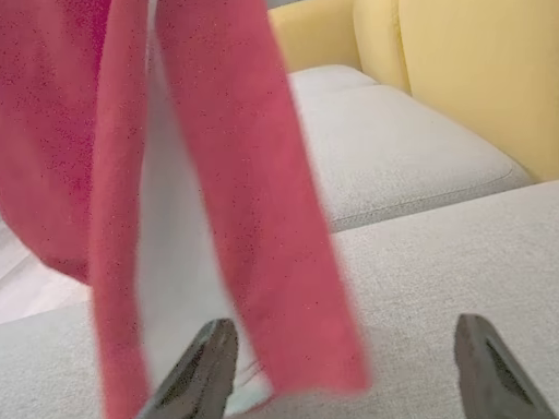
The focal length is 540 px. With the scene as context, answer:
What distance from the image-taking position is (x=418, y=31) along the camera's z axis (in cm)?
139.9

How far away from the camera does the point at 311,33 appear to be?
2.852 meters

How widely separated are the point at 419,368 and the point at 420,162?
0.512 metres

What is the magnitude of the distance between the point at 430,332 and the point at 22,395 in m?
0.278

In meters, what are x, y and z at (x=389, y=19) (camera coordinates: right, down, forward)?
(0.349, -0.594, 1.766)

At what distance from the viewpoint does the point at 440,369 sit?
10.69 inches

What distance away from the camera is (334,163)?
0.833 metres

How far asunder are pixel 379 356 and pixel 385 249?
153 mm

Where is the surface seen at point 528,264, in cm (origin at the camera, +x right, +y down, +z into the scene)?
(17.0, 3.6, 35.0)

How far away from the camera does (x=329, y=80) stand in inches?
81.75

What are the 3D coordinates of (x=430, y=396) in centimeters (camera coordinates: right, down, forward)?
(7.6, 9.4, 25.5)

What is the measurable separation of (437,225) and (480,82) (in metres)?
0.555

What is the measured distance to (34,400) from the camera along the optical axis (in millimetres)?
357

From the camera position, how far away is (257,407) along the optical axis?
28.1cm

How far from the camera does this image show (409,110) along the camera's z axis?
3.712 feet

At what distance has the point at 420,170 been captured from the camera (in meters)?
0.722
